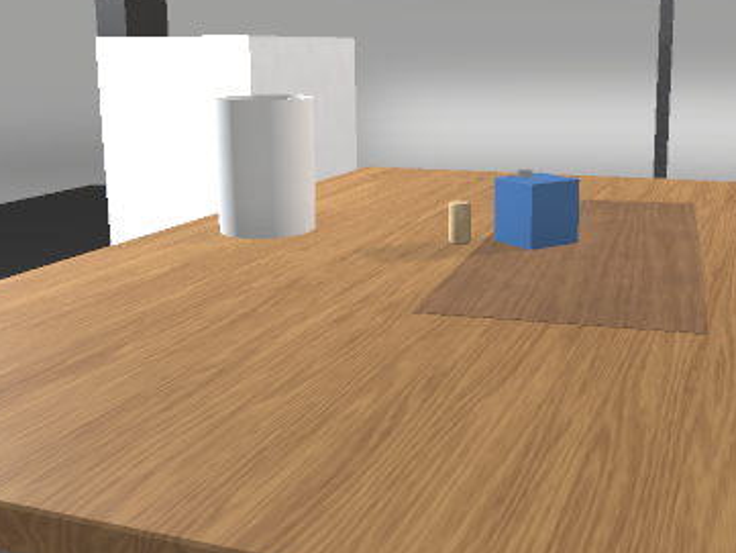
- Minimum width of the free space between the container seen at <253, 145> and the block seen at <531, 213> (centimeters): 23.8 centimeters
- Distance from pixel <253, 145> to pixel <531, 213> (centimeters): 34.5 centimeters
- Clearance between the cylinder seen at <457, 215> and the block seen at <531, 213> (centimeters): 3.1 centimeters
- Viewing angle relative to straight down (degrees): 76 degrees
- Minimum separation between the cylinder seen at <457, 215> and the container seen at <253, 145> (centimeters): 18.9 centimeters
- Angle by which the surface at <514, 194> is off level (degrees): 90 degrees
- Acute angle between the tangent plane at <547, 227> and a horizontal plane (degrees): 90 degrees
